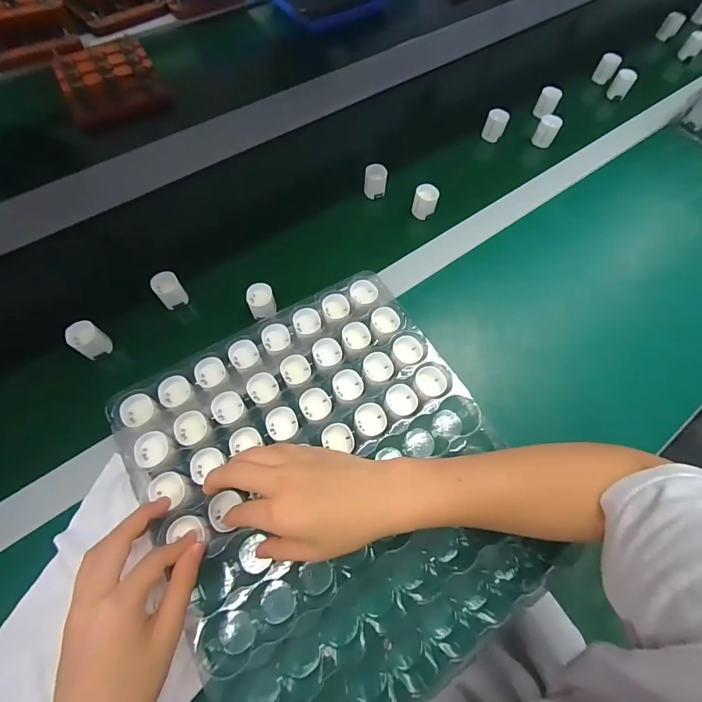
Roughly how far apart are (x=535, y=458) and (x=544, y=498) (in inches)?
1.64

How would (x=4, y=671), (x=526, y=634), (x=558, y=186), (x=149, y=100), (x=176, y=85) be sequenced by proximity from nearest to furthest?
(x=4, y=671)
(x=526, y=634)
(x=558, y=186)
(x=149, y=100)
(x=176, y=85)

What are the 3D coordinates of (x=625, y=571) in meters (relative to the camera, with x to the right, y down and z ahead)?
(0.168, 0.134, 0.234)

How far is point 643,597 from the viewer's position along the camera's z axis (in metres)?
0.21

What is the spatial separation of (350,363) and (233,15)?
83.4cm

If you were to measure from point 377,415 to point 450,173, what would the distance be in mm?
482

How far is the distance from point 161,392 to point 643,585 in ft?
1.27

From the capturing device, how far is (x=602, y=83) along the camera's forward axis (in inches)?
25.87

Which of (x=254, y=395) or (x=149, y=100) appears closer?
(x=254, y=395)

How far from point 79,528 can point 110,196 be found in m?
0.84

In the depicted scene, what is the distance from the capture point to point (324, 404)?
1.189 feet

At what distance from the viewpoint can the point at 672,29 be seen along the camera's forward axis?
71.5cm

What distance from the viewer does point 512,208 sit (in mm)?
529

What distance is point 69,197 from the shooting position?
819 mm

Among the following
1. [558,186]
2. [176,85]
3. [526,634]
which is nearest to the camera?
[526,634]

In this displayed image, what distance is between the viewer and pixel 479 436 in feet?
1.22

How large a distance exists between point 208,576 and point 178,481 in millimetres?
85

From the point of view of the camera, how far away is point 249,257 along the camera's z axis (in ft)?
1.96

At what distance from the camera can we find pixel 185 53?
72.3 centimetres

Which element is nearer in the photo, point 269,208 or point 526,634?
point 526,634

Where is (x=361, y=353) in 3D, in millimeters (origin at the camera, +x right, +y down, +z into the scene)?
(10, 2, 383)

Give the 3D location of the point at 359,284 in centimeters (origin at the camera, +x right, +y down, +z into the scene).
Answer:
(0.9, -7.6, 40.8)

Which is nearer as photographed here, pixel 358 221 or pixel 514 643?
pixel 514 643
